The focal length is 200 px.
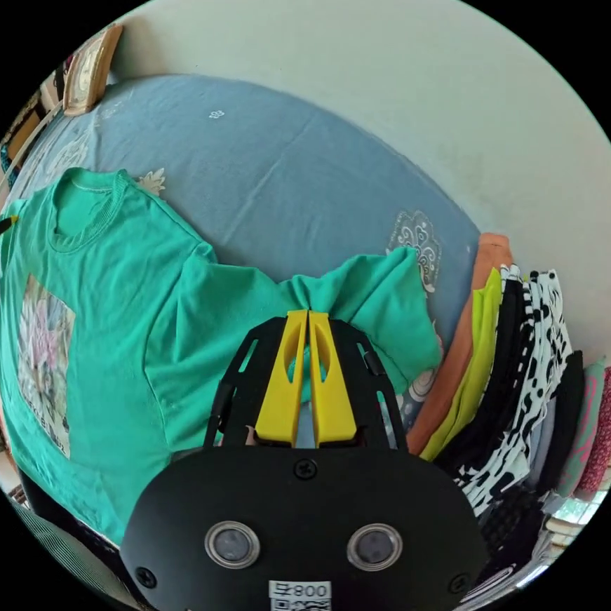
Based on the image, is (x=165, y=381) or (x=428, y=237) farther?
(x=428, y=237)

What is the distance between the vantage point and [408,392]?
0.363 m

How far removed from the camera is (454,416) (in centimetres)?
27.0

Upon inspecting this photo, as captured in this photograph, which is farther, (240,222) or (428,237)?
(428,237)

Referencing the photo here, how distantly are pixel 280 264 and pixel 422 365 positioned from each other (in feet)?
1.040

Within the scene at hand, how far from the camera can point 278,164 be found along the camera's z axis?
346 mm

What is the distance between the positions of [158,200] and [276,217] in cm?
23.4

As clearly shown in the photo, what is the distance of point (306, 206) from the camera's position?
0.351 m

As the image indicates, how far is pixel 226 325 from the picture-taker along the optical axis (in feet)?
0.971

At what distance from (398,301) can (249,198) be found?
0.332 meters

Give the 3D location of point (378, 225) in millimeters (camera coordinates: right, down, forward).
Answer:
(152, -170, 381)

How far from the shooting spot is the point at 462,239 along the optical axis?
0.447 m

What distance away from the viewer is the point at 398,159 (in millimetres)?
423

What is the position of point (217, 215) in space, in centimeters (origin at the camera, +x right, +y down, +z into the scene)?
(-15.7, -16.3, 31.7)

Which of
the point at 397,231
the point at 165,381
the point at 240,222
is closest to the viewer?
the point at 165,381

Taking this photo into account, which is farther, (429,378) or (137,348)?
(429,378)

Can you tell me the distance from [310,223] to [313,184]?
3.66 inches

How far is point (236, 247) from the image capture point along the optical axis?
1.049 ft

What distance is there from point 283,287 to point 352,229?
0.601ft

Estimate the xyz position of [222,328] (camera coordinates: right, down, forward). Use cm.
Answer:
(-13.1, 3.5, 29.4)

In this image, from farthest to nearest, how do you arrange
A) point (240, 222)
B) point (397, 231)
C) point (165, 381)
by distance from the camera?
point (397, 231), point (240, 222), point (165, 381)

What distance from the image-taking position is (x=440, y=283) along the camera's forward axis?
1.336ft

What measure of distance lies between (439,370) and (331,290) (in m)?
0.331
